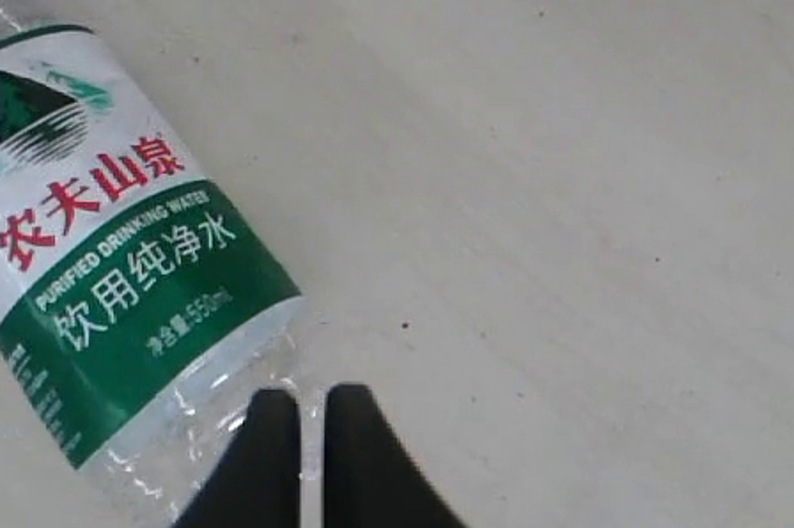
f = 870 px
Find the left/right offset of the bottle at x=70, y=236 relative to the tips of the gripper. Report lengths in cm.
5.1 centimeters left.
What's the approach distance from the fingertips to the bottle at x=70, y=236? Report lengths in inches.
Approx. 3.0 inches.
